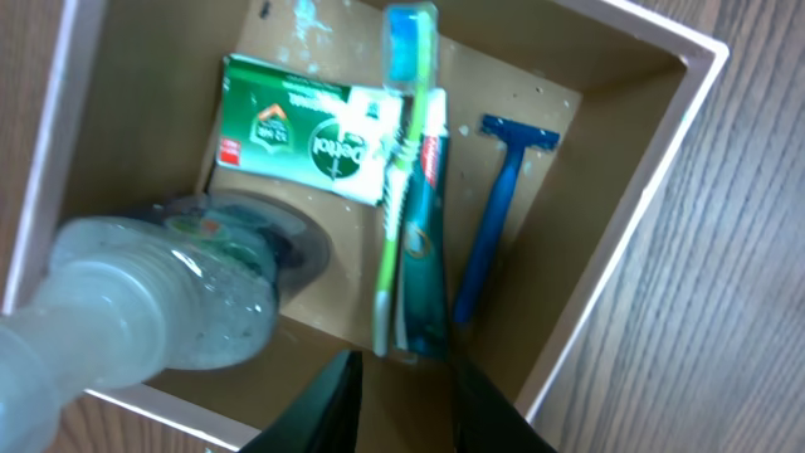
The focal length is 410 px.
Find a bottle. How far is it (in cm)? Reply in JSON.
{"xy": [157, 293], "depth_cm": 11.8}
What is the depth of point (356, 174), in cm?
20.0
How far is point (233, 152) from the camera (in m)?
0.203
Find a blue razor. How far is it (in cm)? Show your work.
Pixel: (521, 136)
Opposite edges: (467, 321), (522, 124)
Size in the image = √((522 − 467)² + (321 − 124)²) = 205 px
Actual size ≈ 11.4 cm
Distance from the camera = focal length × actual size ÷ size in the image = 410 × 11.4 ÷ 205 = 22.8 cm
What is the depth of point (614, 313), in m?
0.237
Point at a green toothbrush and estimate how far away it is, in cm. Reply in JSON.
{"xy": [411, 44], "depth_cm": 17.1}
